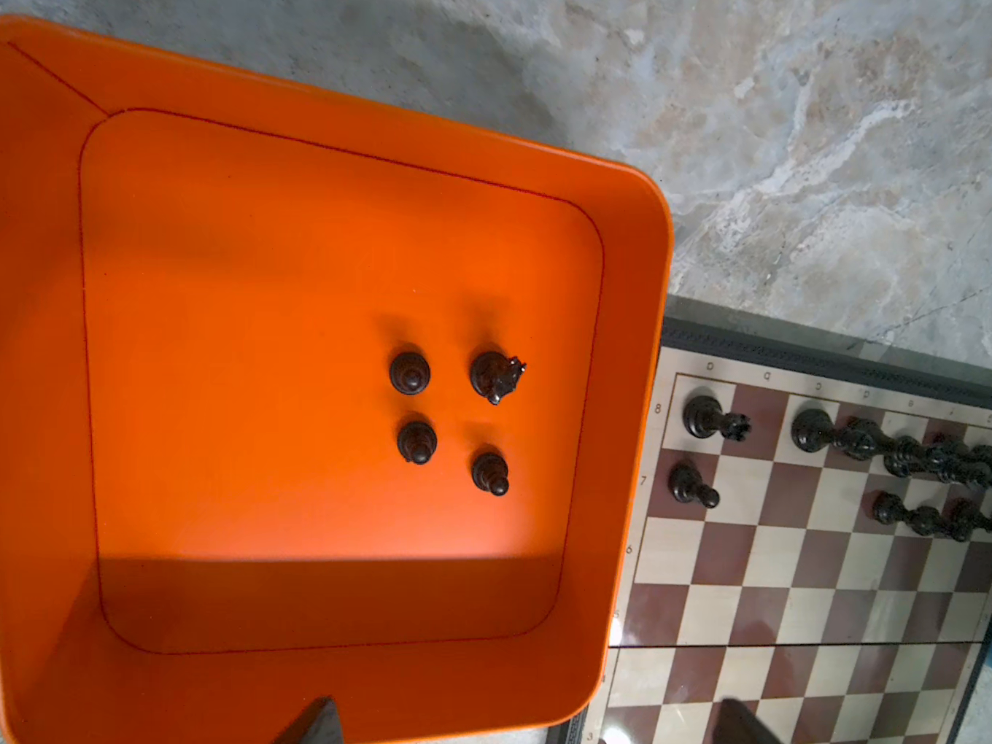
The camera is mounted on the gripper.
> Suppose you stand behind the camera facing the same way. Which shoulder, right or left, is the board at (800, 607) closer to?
Right
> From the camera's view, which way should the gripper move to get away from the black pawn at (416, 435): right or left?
Right
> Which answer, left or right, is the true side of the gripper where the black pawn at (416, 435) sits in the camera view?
Left
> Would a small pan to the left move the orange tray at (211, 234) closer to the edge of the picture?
No
